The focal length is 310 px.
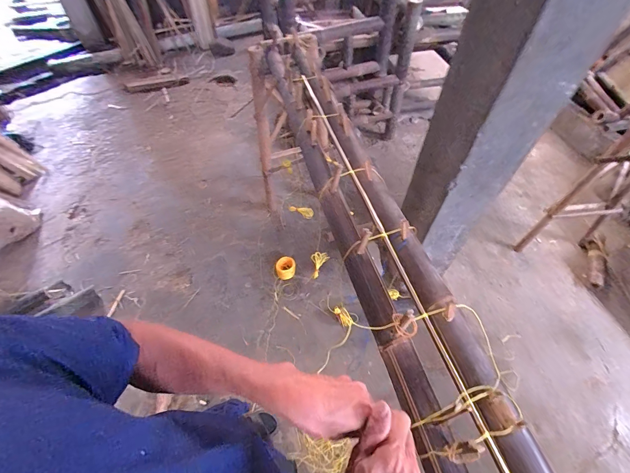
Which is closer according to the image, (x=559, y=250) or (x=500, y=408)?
(x=500, y=408)

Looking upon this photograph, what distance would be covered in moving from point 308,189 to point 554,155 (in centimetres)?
162.5

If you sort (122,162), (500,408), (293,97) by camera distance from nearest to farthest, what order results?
(500,408) < (293,97) < (122,162)

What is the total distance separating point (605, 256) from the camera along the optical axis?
1.583 meters

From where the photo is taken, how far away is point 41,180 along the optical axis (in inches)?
81.45

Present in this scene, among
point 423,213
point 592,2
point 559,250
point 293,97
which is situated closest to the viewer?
point 592,2

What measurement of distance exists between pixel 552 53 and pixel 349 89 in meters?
1.319

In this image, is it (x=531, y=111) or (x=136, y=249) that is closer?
(x=531, y=111)

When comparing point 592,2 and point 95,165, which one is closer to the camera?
point 592,2

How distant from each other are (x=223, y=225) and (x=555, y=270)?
5.969ft

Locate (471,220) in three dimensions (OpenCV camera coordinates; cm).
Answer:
(55.9, -5.7, 109.3)

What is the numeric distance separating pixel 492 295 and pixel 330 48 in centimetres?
157.0

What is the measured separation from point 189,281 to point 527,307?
66.02 inches

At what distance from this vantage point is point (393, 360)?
1.660 ft

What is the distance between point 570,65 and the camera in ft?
2.159

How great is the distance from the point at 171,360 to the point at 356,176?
1.798 ft

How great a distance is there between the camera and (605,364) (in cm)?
130.8

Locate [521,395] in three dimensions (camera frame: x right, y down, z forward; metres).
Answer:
(0.834, 0.643, 1.235)

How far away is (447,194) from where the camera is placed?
0.954 meters

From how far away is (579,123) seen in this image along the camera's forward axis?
1.918m

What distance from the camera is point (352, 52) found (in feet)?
5.479

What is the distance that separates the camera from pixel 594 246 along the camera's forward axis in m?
1.646

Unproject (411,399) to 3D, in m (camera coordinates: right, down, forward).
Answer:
(0.150, 0.254, 0.475)
